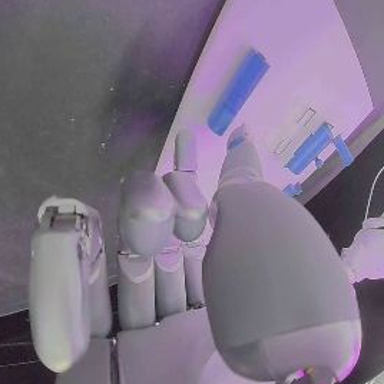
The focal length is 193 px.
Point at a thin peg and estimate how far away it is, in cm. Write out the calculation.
Pixel: (238, 91)
Endpoints: (212, 129), (261, 55)
Span in the image = sqrt((261 - 212)**2 + (129 - 55)**2) = 89 px
Physical span ~ 5.1 cm
Depth = focal length * physical span / span in the image = 193 * 5.1 / 89 = 11.1 cm
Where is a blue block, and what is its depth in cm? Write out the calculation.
Pixel: (310, 148)
Endpoints: (292, 171), (329, 127)
Span in the image = sqrt((329 - 292)**2 + (171 - 127)**2) = 57 px
Physical span ~ 6.0 cm
Depth = focal length * physical span / span in the image = 193 * 6.0 / 57 = 20.3 cm
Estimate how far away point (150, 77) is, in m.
0.094
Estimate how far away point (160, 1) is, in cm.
6.7
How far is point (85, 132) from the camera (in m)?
0.096
